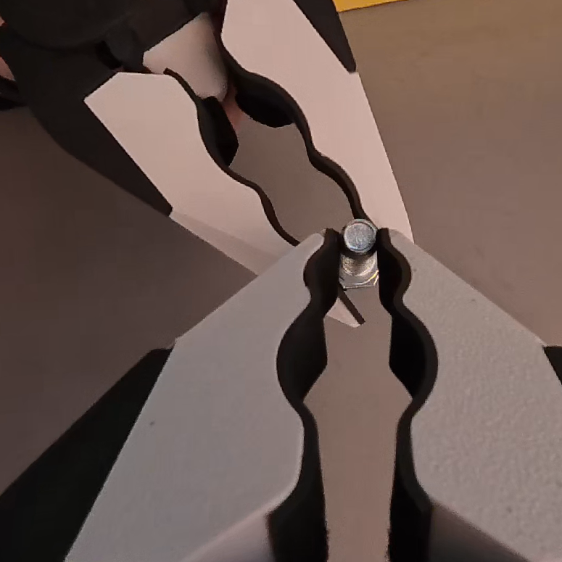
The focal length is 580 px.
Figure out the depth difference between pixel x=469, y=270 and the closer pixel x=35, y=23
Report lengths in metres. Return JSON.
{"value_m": 0.136}

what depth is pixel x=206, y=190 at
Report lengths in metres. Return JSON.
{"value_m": 0.174}

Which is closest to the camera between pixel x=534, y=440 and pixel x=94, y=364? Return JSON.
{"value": "pixel x=534, y=440"}

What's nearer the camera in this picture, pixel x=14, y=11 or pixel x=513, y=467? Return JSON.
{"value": "pixel x=513, y=467"}

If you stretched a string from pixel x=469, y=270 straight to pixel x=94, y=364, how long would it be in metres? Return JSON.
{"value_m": 0.210}

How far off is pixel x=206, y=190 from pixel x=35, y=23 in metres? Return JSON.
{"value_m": 0.066}

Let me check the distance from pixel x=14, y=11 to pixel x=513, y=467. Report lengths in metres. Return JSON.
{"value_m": 0.178}

